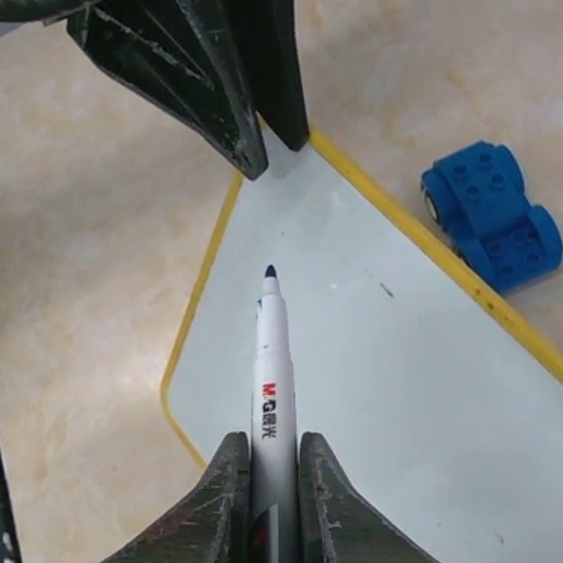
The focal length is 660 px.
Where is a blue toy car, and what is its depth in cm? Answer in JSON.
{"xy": [504, 238], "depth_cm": 39.8}
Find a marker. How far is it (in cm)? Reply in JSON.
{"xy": [273, 444], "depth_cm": 13.2}
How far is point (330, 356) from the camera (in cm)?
26.5
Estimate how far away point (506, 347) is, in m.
0.21
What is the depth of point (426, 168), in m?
0.45
